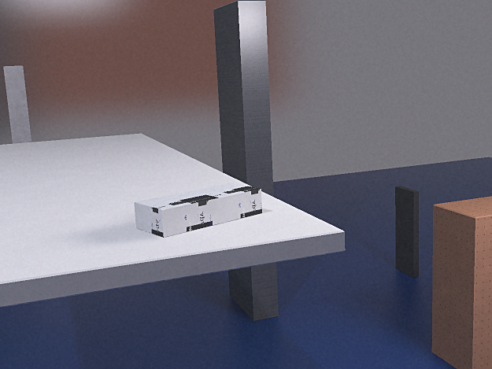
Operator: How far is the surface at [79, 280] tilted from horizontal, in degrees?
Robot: 90°.
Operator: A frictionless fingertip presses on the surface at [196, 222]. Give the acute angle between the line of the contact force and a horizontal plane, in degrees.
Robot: 0°.
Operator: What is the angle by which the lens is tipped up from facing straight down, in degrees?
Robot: 79°.
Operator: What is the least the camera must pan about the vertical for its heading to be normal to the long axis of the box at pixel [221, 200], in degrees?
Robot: 40°.
